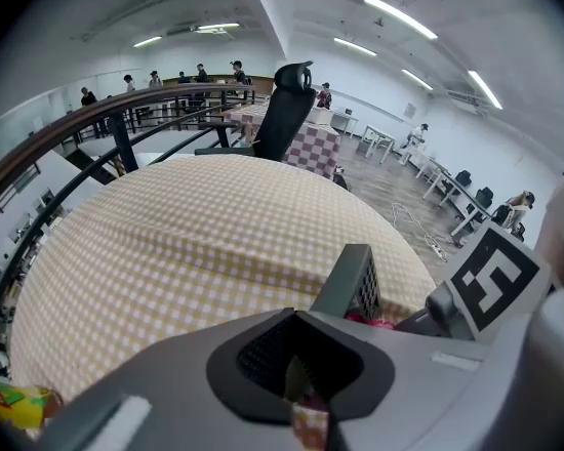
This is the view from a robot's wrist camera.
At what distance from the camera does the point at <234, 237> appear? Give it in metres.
0.267 metres
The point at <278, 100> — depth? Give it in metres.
0.752 metres
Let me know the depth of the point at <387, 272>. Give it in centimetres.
26.7 centimetres
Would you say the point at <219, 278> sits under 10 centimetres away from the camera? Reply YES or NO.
NO
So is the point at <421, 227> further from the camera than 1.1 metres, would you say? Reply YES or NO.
YES
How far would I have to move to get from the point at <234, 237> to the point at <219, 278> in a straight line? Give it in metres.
0.079 metres
